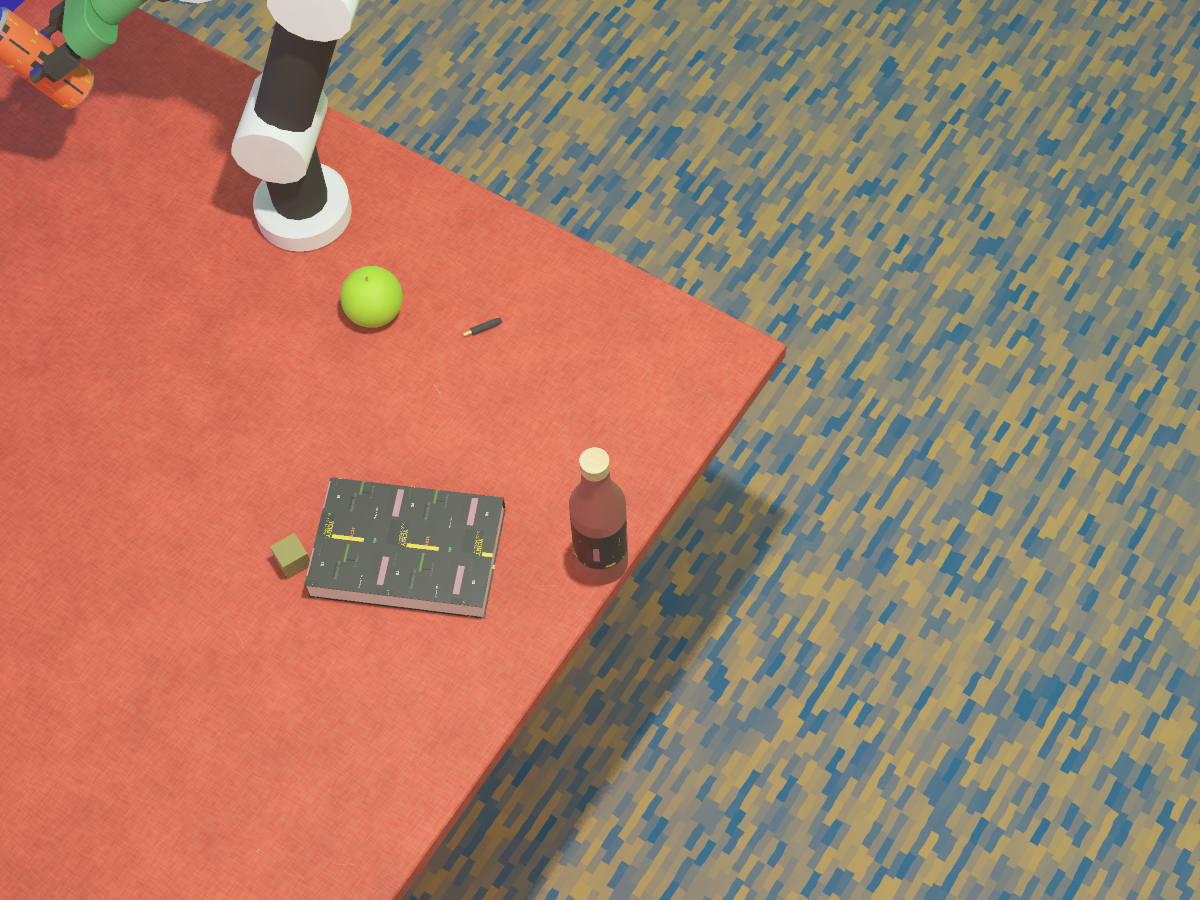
**Question:** Is the cube located at [290, 555] further back in the scene than the point at [1095, 844]? Answer yes or no.
**Answer:** no

**Question:** please estimate depth for the bottle located at [598, 521]
**Answer:** 1.95 m

**Question:** What's the as-the-crow-flies distance from the bottle located at [598, 521] to the point at [1139, 349]?
**Answer:** 1.38 m

**Question:** Could you estimate how far the plug located at [483, 327] is from the camera?
**Answer:** 2.23 m

**Question:** What's the depth of the point at [1196, 333] in this frame?
**Answer:** 3.00 m

**Question:** I want to know how far the point at [337, 70] is from the camera.
**Answer:** 3.32 m

**Question:** What's the distance to the book located at [406, 547] from the camera position?
**Answer:** 2.07 m

